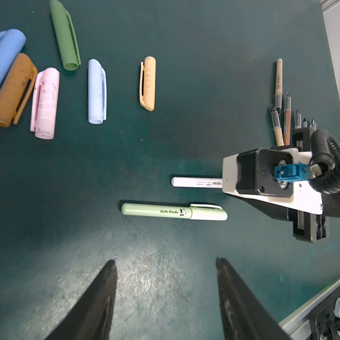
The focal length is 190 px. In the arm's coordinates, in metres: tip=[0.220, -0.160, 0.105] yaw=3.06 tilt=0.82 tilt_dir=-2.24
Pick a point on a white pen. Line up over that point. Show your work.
White pen: at (196, 182)
Spot straight below the gripper: (108, 239)
Gap right in the picture ≈ 0.098 m
Gap up in the picture ≈ 0.054 m
Picture right, in the arm's axes = (cos(yaw), sin(yaw)) = (cos(3.06), sin(3.06)) = (-0.997, 0.082)
Picture up, in the arm's axes = (-sin(yaw), cos(yaw)) = (-0.082, -0.997)
Move = gap right * picture right + gap up * picture up = 0.098 * (-0.997, 0.082) + 0.054 * (-0.082, -0.997) = (-0.102, -0.046) m
Target = tip + move = (0.220, -0.160) + (-0.102, -0.046) = (0.118, -0.206) m
Distance to move = sqrt((-0.102)^2 + (-0.046)^2) = 0.112 m
Lined up already (within 0.02 m)? 0.112 >= 0.02, so no
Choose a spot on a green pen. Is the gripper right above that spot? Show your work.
Green pen: at (173, 211)
Spot straight below the gripper: (108, 239)
Gap right in the picture ≈ 0.065 m
Gap up in the picture ≈ 0.023 m
Picture right, in the arm's axes = (cos(yaw), sin(yaw)) = (cos(3.06), sin(3.06)) = (-0.997, 0.082)
Picture up, in the arm's axes = (-sin(yaw), cos(yaw)) = (-0.082, -0.997)
Move = gap right * picture right + gap up * picture up = 0.065 * (-0.997, 0.082) + 0.023 * (-0.082, -0.997) = (-0.067, -0.018) m
Target = tip + move = (0.220, -0.160) + (-0.067, -0.018) = (0.153, -0.178) m
Distance to move = sqrt((-0.067)^2 + (-0.018)^2) = 0.069 m
Lined up (within 0.02 m)? 0.069 >= 0.02, so no
